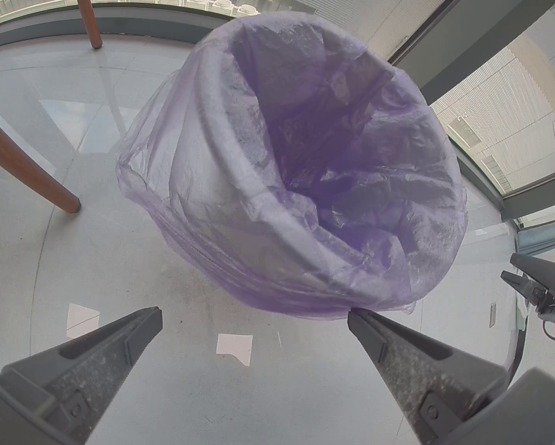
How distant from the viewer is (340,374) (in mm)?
321

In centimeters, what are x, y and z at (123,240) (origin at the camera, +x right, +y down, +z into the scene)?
(-21.5, 2.7, 23.6)

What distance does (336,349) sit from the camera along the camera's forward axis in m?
0.327

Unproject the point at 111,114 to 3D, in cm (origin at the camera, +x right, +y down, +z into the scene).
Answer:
(-29.1, -19.4, 25.8)

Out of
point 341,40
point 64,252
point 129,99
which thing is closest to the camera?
point 341,40

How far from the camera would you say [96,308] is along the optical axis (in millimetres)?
200

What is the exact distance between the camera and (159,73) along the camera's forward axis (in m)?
0.310

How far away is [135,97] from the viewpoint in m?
0.282

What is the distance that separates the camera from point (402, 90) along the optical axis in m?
0.155

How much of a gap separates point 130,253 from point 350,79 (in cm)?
34.1

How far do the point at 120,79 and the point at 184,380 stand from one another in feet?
1.796

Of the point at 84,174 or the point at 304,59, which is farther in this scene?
the point at 84,174

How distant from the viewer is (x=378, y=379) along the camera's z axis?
35.2 cm

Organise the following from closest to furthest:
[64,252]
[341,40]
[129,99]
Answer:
[341,40] < [64,252] < [129,99]

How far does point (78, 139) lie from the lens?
0.226 m

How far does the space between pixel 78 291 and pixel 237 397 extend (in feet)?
0.919

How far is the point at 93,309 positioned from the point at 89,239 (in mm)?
100

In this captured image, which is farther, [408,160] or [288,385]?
[288,385]

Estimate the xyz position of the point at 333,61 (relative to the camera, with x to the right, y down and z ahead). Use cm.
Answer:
(5.7, -14.9, 15.8)

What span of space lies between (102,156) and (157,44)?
0.324 metres

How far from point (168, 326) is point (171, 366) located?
60mm

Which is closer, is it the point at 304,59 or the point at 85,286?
the point at 304,59

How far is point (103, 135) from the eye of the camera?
247mm
